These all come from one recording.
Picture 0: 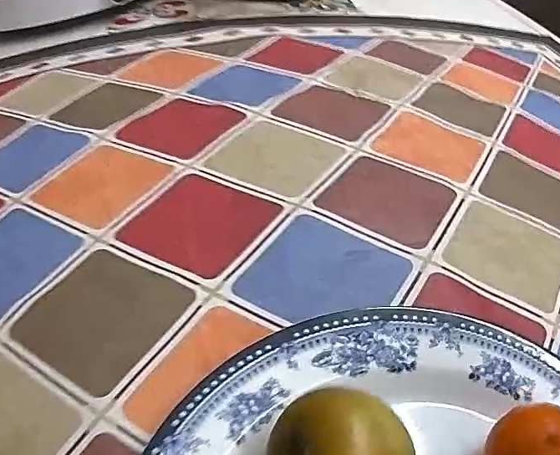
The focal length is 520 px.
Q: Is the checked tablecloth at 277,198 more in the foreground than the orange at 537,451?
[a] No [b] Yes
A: [a]
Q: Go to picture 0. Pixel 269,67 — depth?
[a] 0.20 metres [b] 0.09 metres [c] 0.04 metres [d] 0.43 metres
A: [d]
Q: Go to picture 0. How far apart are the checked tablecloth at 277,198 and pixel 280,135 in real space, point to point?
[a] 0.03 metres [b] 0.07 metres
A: [b]
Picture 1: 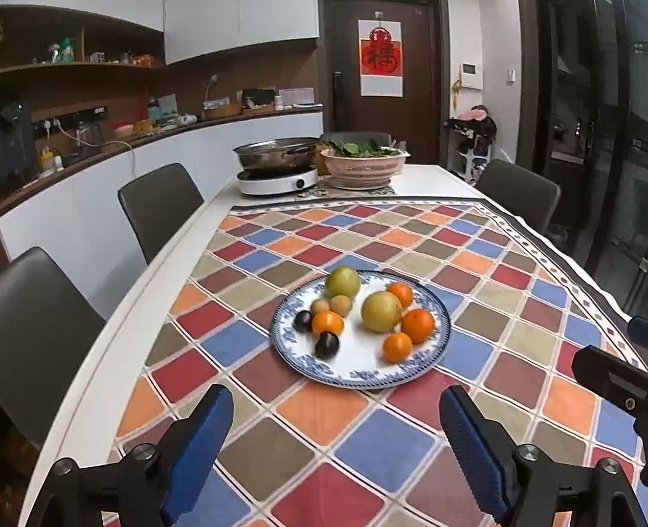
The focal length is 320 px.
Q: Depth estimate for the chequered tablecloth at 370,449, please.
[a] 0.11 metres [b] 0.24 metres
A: [b]
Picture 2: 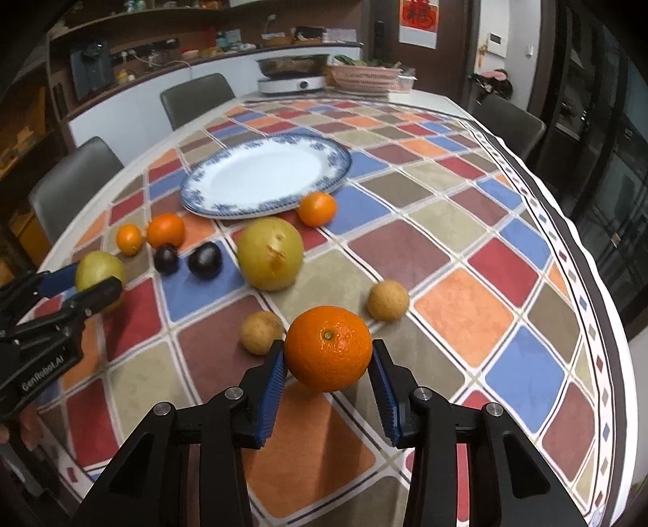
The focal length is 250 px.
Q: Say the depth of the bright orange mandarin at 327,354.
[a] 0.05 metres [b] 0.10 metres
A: [b]
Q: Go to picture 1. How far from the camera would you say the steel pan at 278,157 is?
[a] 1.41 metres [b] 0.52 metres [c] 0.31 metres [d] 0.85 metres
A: [d]
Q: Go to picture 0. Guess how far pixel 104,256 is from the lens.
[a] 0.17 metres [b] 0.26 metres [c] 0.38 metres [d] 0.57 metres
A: [b]
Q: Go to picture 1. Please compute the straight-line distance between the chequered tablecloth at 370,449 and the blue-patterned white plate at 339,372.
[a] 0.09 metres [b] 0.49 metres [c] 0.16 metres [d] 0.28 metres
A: [a]
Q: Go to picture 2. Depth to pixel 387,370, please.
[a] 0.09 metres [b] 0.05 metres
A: [a]
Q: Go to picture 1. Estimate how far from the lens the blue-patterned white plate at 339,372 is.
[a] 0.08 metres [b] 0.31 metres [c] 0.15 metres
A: [b]
